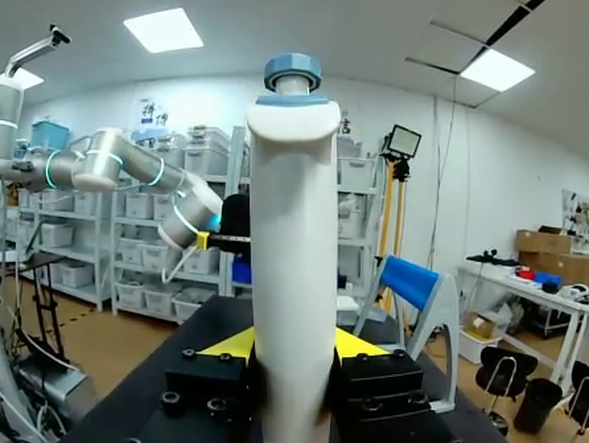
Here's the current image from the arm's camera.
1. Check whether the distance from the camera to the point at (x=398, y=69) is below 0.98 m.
no
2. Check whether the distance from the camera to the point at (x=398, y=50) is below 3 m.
yes
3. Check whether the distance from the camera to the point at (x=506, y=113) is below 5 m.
yes
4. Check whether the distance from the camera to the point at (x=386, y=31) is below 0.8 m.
no
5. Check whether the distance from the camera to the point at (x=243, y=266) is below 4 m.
yes
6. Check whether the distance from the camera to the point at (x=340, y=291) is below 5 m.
yes
